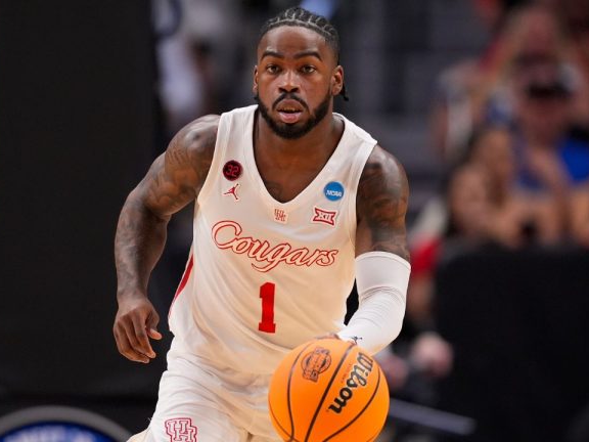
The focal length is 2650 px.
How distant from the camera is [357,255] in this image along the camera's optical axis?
9.46m

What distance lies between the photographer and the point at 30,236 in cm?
1243

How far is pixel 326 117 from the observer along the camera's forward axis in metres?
9.49

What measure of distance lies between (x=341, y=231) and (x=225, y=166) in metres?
0.48

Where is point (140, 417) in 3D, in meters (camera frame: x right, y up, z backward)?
(-0.72, -0.92, -12.38)

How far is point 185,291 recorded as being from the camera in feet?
34.0

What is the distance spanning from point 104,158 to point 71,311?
0.74 m

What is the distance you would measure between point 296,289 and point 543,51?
962cm

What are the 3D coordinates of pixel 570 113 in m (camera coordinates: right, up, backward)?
(1.96, 0.77, -18.83)

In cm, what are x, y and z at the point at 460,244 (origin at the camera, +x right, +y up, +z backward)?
(104, -14, -1656)

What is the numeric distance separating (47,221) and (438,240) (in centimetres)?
545

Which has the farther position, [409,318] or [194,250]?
[409,318]

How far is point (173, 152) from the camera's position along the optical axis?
9746 millimetres

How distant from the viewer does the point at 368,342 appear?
900 centimetres

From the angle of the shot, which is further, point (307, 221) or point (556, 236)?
point (556, 236)

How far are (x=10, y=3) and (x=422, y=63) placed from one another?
11748 mm

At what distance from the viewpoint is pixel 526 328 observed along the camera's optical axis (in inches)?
655

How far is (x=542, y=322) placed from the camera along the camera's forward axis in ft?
54.7

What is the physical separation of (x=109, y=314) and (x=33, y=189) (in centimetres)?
69

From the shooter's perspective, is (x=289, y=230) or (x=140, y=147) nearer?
(x=289, y=230)

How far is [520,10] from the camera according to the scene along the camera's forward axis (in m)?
19.8

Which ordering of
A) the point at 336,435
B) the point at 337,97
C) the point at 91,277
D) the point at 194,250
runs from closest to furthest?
the point at 336,435
the point at 194,250
the point at 91,277
the point at 337,97

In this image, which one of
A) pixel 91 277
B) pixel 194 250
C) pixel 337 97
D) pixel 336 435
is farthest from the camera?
pixel 337 97
